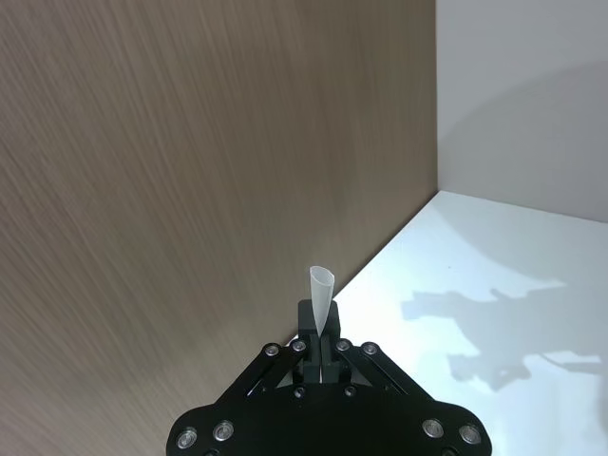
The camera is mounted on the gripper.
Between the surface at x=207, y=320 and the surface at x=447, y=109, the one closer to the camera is the surface at x=207, y=320.
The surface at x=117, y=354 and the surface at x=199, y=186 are 16 centimetres apart.
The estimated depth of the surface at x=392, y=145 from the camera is 57 centimetres.
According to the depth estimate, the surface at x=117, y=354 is 33 centimetres from the camera.
